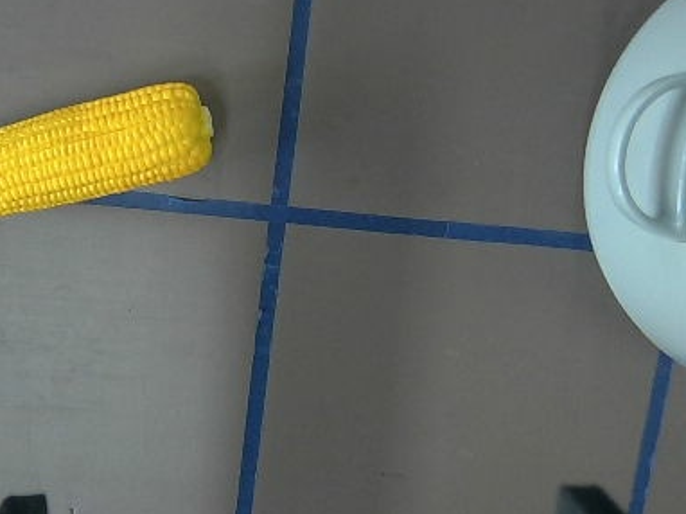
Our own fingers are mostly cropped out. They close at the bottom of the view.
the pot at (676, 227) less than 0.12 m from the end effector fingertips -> No
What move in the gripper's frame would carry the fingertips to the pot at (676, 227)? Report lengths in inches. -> The hand-frame displacement from the fingertips to the pot at (676, 227) is 7.0 in to the right, 1.2 in up and 7.7 in forward.
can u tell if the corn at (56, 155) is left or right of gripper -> To line up with the corn at (56, 155), the gripper must shift left.
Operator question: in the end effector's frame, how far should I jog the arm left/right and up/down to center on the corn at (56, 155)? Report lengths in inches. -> In the tool frame, pointing the fingers straight at the corn at (56, 155) calls for a shift of 4.0 in to the left and 2.3 in up.
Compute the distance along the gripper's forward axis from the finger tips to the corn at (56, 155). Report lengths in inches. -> Only counting the approach direction, the corn at (56, 155) is forward of the fingertip plane by 10.5 in.
